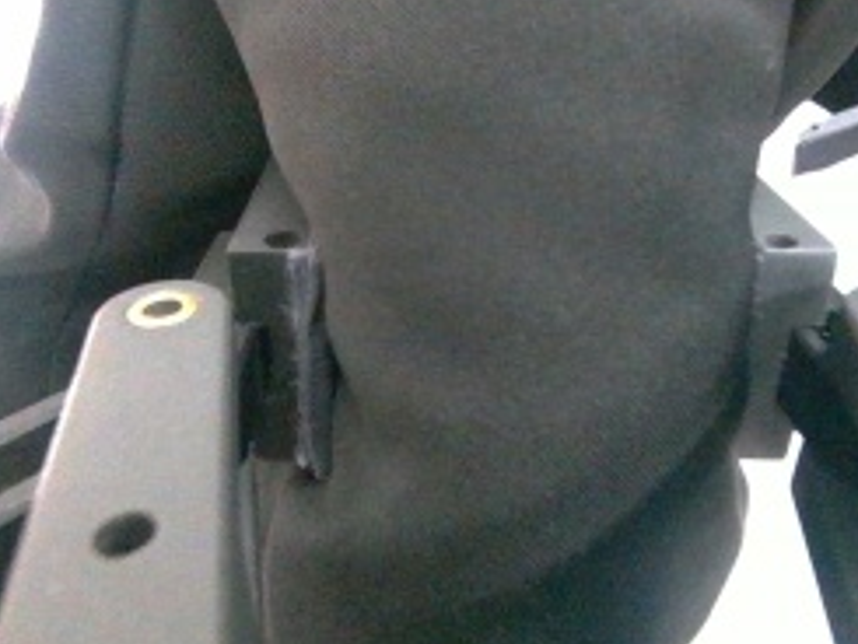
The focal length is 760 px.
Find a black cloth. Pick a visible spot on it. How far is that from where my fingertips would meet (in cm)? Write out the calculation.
Where the fingertips would meet: pixel (478, 229), depth ≈ 10.8 cm
Black cloth: pixel (513, 29), depth ≈ 7.2 cm
Forward = object depth − fingertip depth = 7.2 − 10.8 = -3.6 cm
Right of the fingertips ≈ 0.2 cm
Down from the fingertips ≈ -1.7 cm
Distance = √(forward² + right² + down²) = √((-3.6)² + 0.2² + (-1.7)²) = 4.0 cm
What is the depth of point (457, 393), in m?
0.081
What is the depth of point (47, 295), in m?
0.108
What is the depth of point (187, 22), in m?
0.096
